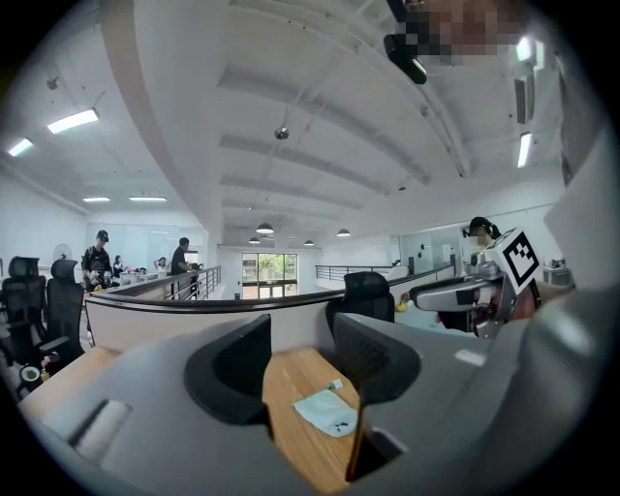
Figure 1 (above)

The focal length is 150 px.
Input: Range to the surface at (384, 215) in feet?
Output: 17.1
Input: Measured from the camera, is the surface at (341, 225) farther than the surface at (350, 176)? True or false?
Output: True
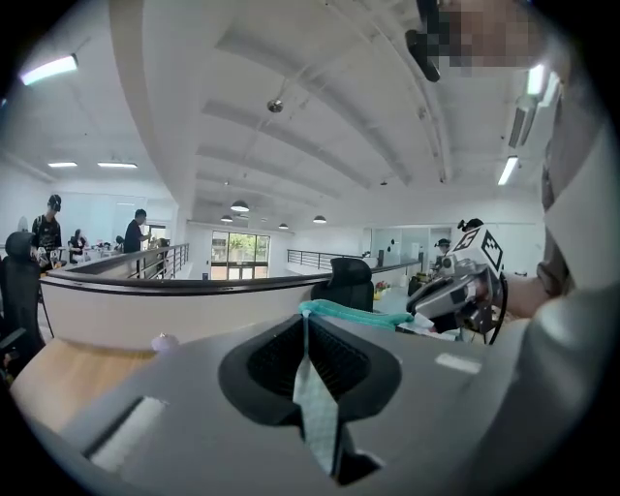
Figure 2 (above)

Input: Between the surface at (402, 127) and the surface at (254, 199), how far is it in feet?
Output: 18.8
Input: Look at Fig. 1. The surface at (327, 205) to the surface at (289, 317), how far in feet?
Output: 18.5
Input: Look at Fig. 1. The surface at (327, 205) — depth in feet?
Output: 19.3
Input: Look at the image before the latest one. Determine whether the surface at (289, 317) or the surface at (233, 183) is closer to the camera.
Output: surface at (289, 317)
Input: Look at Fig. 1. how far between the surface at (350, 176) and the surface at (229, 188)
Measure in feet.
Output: 12.3
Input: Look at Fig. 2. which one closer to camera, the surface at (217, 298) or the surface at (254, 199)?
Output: surface at (217, 298)
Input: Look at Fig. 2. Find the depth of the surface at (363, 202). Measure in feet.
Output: 17.7
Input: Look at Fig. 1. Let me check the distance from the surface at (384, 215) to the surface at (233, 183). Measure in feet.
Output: 17.7
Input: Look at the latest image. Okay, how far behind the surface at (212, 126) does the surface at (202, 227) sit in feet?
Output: 10.4
